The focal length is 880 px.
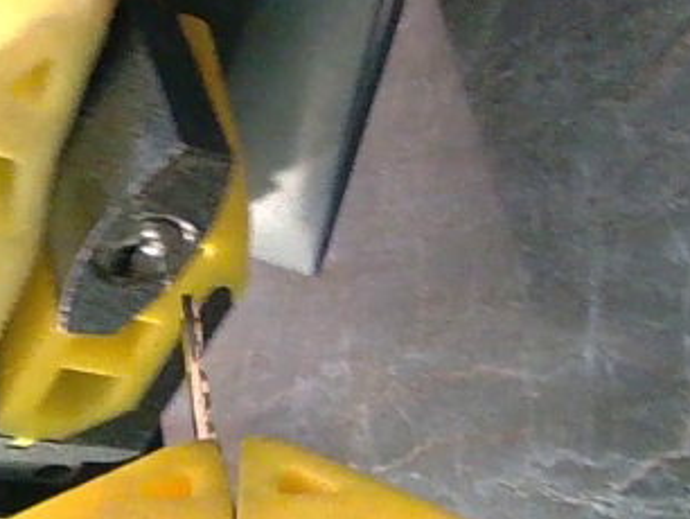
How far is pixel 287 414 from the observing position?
27.3 centimetres

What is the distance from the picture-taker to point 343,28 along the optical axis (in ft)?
0.36

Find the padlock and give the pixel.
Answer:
(154, 190)

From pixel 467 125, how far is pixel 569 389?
7.3cm

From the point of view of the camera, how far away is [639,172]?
0.16 meters

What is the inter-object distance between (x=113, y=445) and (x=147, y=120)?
0.221 feet

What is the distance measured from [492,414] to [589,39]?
0.08 meters

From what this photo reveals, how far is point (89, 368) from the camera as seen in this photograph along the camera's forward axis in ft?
0.40

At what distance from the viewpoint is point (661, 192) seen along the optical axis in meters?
0.16

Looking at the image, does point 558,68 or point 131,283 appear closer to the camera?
point 131,283

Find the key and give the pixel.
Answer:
[190,373]

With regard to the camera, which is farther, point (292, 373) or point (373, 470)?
point (292, 373)

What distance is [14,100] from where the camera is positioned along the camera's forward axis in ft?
0.30

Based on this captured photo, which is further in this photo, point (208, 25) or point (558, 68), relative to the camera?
point (558, 68)

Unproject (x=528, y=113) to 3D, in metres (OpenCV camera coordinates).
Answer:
(0.039, -0.031, 0.193)

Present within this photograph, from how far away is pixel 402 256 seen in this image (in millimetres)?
231

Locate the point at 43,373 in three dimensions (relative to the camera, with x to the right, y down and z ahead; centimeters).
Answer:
(-4.1, 1.5, 11.8)

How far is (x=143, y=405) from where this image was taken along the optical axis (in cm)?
13.5
